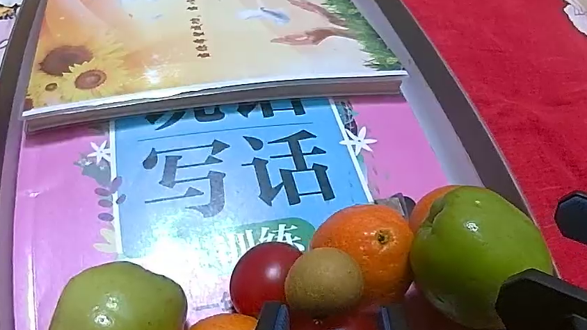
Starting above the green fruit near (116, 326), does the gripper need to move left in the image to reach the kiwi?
No
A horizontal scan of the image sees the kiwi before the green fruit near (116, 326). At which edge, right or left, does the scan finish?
Left
